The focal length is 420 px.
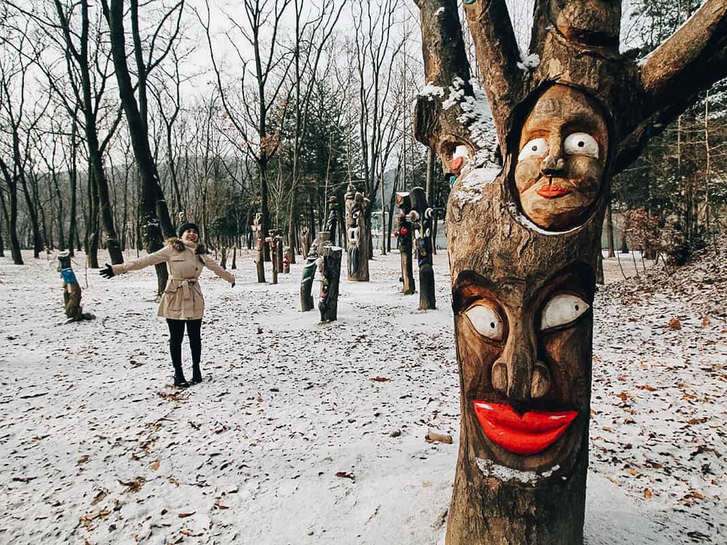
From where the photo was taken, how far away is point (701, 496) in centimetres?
295

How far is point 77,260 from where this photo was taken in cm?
2353

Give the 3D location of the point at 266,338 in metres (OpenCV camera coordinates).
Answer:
(-1.71, 1.16, 7.38)

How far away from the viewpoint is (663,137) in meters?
18.4

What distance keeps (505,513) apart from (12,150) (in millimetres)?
27807

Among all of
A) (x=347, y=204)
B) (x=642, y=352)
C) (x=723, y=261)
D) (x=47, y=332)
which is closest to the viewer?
(x=642, y=352)

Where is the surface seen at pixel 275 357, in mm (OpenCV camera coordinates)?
(-1326, 1280, 6293)

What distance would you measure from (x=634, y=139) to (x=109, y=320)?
9465 millimetres

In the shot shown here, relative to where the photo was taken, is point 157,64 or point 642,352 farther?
point 157,64

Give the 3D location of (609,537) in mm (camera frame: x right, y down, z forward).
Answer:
(1517, 1632, 2563)

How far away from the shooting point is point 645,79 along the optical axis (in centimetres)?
190

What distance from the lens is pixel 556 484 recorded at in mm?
1930

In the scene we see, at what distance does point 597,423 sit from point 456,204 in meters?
3.18

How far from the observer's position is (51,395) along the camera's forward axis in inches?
193

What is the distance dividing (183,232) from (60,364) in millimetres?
2831

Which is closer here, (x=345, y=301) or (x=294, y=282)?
(x=345, y=301)

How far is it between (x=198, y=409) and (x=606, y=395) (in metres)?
4.49

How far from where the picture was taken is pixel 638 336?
22.5 feet

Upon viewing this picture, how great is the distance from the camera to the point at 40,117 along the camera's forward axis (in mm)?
21528

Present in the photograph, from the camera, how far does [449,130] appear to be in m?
2.33

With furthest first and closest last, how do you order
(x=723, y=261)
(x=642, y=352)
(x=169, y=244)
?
(x=723, y=261) > (x=642, y=352) > (x=169, y=244)

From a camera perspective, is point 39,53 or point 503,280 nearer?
point 503,280

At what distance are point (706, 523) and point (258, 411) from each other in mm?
3805
